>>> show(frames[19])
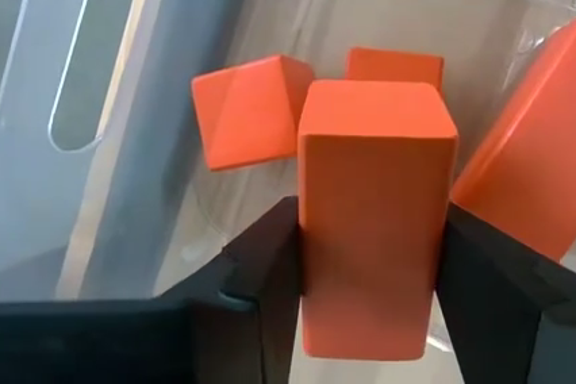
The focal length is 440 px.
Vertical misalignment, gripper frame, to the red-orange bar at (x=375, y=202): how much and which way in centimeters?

up 1.6

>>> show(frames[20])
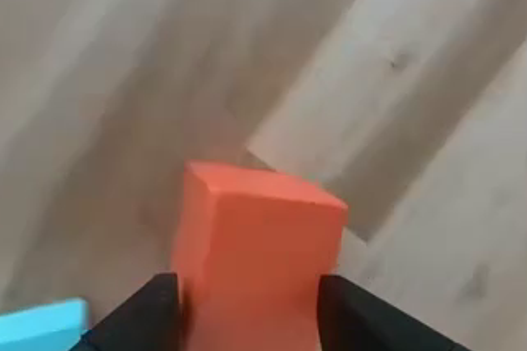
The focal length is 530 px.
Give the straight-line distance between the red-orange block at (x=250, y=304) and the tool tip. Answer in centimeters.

0.4

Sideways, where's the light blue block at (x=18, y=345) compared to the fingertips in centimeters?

left 5.3

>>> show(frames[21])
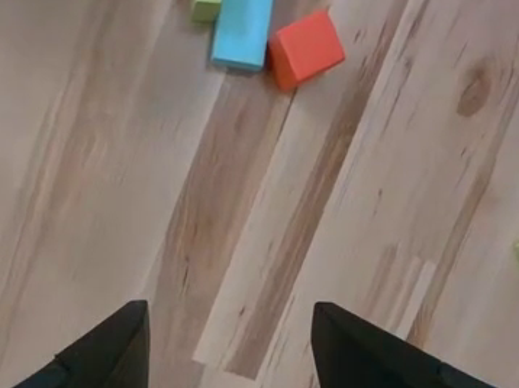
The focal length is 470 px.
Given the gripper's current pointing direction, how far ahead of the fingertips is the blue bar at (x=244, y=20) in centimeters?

19.1

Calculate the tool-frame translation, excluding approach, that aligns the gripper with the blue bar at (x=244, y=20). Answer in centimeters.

right 1.4; up 8.4

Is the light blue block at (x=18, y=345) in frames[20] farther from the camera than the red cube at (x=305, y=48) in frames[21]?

No.

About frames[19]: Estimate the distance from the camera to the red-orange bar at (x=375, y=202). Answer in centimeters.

8.6

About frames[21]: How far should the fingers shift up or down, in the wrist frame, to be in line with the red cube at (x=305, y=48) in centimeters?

up 6.9

